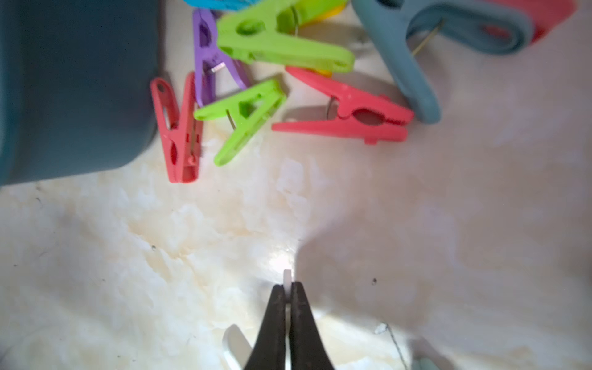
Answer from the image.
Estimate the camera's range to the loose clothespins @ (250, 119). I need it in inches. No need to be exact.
Around 4 in

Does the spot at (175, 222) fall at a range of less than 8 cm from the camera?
No

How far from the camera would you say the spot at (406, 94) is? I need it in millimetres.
Around 78 mm

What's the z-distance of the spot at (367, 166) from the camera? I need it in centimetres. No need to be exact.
Around 9 cm

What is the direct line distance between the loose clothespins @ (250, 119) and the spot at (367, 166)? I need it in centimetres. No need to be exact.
Around 6 cm

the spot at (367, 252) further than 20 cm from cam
No

